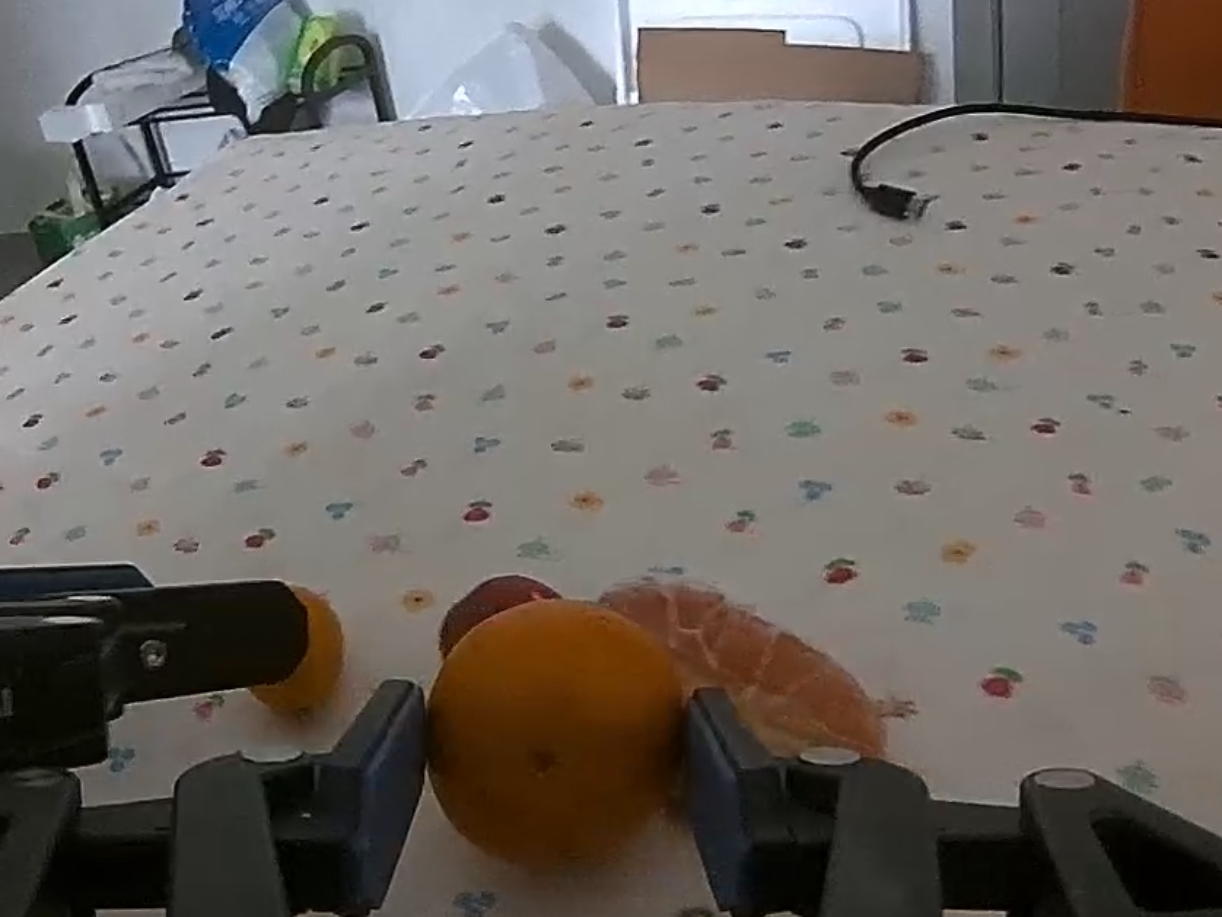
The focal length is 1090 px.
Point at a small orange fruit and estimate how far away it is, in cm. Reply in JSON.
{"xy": [556, 710], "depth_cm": 13.0}
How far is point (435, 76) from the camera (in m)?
1.904
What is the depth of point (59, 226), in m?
2.112
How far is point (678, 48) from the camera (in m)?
1.649
